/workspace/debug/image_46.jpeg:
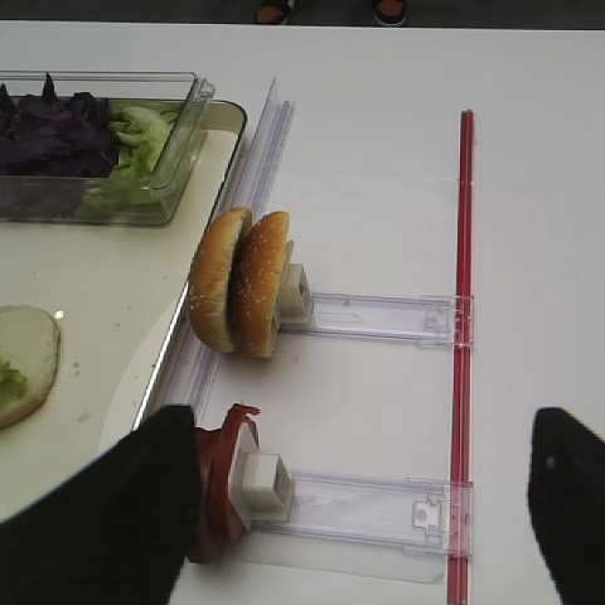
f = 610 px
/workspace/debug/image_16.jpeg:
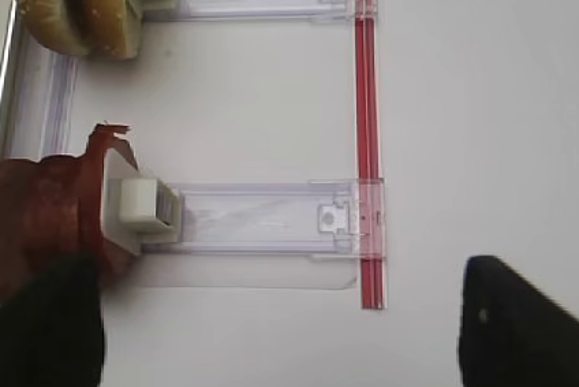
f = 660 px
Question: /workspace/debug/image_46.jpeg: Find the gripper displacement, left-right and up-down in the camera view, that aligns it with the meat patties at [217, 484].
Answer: 2.7 inches left and 4.8 inches down.

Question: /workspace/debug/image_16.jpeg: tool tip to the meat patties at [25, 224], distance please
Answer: 7.6 inches.

